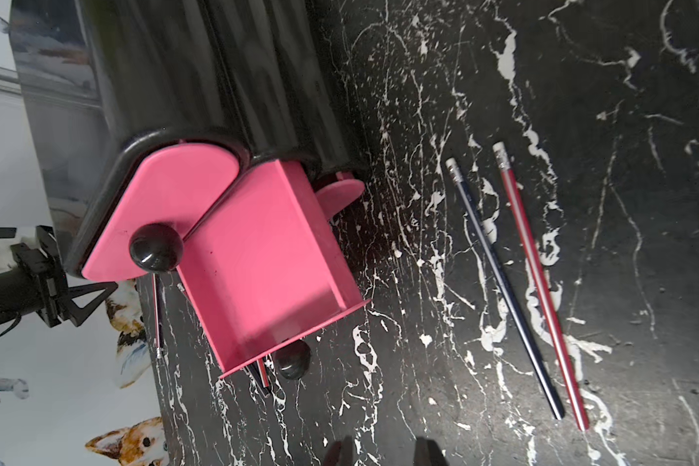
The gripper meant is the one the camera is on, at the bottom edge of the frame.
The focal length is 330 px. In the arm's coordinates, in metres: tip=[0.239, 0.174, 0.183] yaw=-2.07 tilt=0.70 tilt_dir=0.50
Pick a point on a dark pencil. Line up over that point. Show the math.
Dark pencil: pixel (551, 394)
Spot straight below the gripper: (527, 324)
Offset right in the image ≈ 0.018 m
Offset up in the image ≈ -0.043 m
Image right, in the arm's axes = (cos(yaw), sin(yaw)) = (cos(-2.07), sin(-2.07)) = (-0.479, -0.878)
Image up, in the arm's axes = (-sin(yaw), cos(yaw)) = (0.878, -0.479)
Move = offset right × image right + offset up × image up = 0.018 × (-0.479, -0.878) + (-0.043) × (0.878, -0.479) = (-0.046, 0.005) m
Target = tip + move = (0.239, 0.174) + (-0.046, 0.005) = (0.193, 0.179) m
Length of the move = √((-0.046)² + 0.005²) = 0.046 m
Lined up already (within 0.02 m)? 0.046 ≥ 0.02, so no
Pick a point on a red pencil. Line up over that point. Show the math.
Red pencil: pixel (508, 176)
Spot straight below the gripper: (527, 324)
Offset right in the image ≈ -0.015 m
Offset up in the image ≈ 0.095 m
Image right, in the arm's axes = (cos(yaw), sin(yaw)) = (cos(-2.07), sin(-2.07)) = (-0.479, -0.878)
Image up, in the arm's axes = (-sin(yaw), cos(yaw)) = (0.878, -0.479)
Move = offset right × image right + offset up × image up = -0.015 × (-0.479, -0.878) + 0.095 × (0.878, -0.479) = (0.091, -0.032) m
Target = tip + move = (0.239, 0.174) + (0.091, -0.032) = (0.330, 0.142) m
Length of the move = √(0.091² + (-0.032)²) = 0.096 m
Lined up already (within 0.02 m)? 0.096 ≥ 0.02, so no
